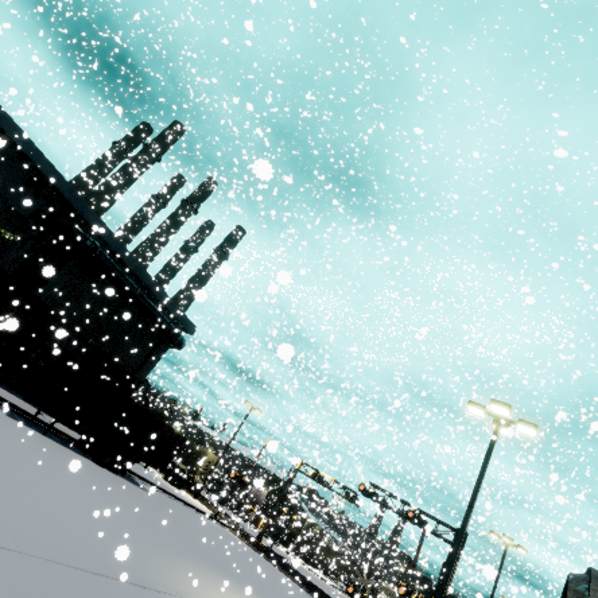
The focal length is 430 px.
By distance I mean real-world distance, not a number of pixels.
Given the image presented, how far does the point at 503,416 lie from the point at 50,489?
15.5 m

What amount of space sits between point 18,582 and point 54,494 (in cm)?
745

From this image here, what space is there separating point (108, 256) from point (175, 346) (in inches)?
374

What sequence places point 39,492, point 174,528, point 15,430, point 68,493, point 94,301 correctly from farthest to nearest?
point 94,301
point 174,528
point 15,430
point 68,493
point 39,492

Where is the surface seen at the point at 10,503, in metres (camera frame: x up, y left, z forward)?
(-4.52, 6.47, 9.94)

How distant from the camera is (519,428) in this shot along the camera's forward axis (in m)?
16.5

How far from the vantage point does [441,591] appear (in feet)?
46.9

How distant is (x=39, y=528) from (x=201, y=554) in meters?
11.8

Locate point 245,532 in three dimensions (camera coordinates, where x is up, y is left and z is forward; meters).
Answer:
(-22.46, 5.16, 43.57)

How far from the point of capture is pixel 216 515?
38.0 meters

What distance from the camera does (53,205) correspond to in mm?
25167

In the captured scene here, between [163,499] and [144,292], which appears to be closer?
[163,499]

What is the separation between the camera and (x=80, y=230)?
83.2 feet

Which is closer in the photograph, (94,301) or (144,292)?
(94,301)

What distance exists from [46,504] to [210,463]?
35.7 metres

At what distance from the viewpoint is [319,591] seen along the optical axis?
38620 millimetres

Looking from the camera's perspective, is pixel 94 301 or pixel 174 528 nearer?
pixel 174 528

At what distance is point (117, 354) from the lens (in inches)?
1236

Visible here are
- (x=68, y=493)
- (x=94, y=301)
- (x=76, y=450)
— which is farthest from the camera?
(x=94, y=301)

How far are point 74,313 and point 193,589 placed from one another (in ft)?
59.7

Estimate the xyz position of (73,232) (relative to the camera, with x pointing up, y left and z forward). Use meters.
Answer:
(4.04, 13.31, 25.07)

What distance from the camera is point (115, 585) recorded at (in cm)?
875

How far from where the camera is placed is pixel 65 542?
32.9 feet
